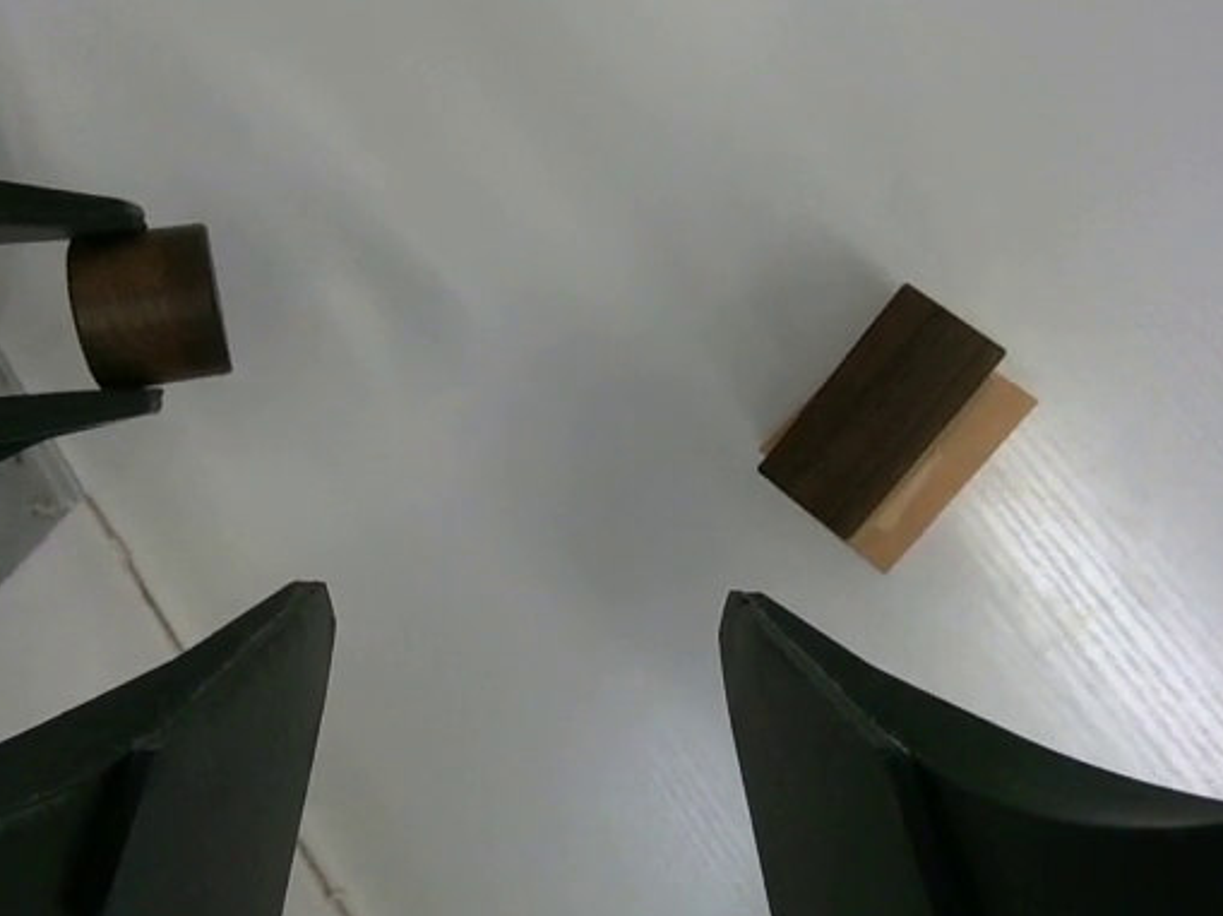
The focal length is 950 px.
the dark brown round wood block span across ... 30 mm.
